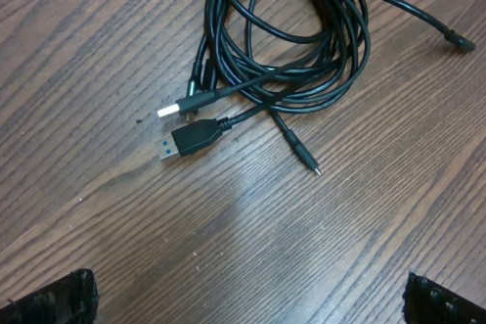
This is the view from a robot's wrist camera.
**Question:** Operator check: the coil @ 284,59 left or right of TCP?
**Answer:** right

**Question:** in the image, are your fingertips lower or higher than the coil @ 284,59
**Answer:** lower

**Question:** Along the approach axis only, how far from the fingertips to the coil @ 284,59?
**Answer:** about 186 millimetres

